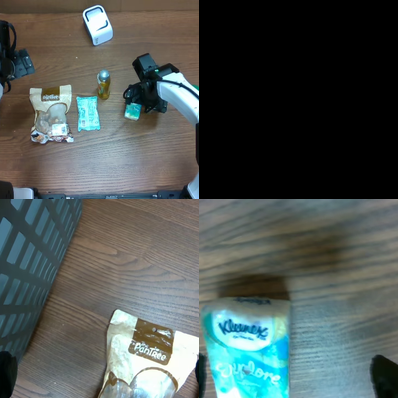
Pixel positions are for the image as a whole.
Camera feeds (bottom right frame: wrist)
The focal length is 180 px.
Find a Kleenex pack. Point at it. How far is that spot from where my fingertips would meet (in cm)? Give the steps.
Where the fingertips would meet: pixel (292, 363), depth ~ 9.5 cm
Kleenex pack: pixel (247, 354), depth ~ 10.8 cm
Forward = object depth - fingertip depth = 10.8 - 9.5 = 1.3 cm
Right of the fingertips ~ -2.7 cm
Down from the fingertips ~ -0.1 cm
Straight-line distance = sqrt(forward**2 + right**2 + down**2) = sqrt(1.3**2 + (-2.7)**2 + (-0.1)**2) = 3.0 cm
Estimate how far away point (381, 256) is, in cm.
11.0
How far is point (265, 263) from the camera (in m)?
0.115
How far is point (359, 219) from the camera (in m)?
0.103
